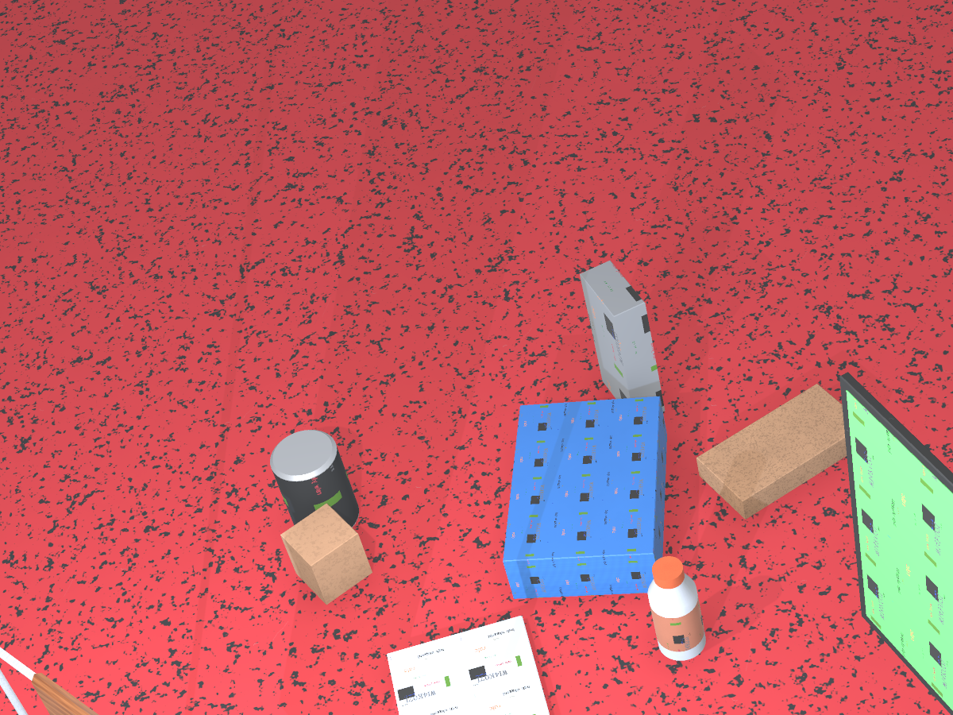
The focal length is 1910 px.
Tell me the distance from the camera to the can at <313, 476>.
2.03 metres.
please estimate depth for the surface at <557, 518>
1.98 metres.
How much distance separates the camera from the box at <586, 498>?
1.99 metres.
Range to the surface at <288, 272>?
2.45 metres.
So how far away from us is the bottle at <676, 610> in this picture?
1.84 metres.
